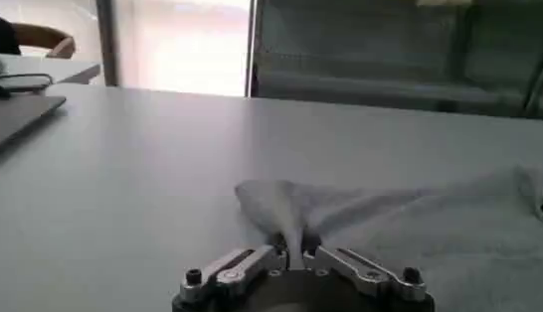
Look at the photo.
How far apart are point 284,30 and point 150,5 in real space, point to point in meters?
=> About 0.66 m.
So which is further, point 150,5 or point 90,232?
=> Point 150,5.
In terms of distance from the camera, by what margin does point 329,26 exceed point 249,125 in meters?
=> About 0.95 m.
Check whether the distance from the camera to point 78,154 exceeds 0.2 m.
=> Yes.
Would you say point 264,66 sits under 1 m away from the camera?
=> No.
